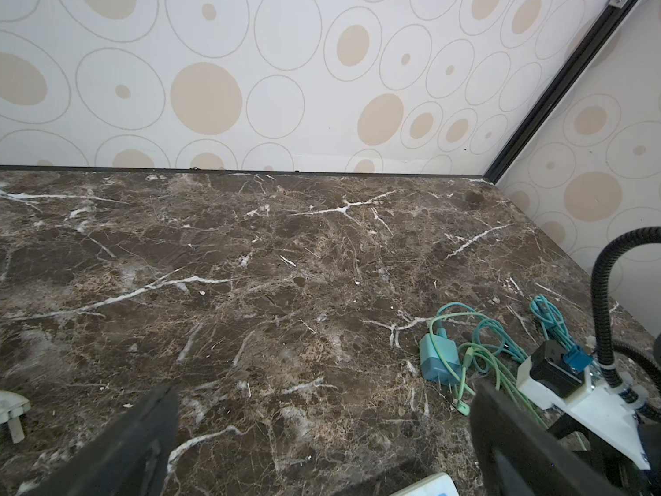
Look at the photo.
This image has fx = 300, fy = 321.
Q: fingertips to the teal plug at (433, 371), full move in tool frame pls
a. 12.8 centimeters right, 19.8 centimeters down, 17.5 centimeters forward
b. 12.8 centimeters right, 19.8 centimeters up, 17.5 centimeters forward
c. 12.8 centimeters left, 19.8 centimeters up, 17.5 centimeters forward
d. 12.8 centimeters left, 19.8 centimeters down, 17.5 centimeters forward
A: a
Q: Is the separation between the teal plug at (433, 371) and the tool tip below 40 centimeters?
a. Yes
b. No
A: a
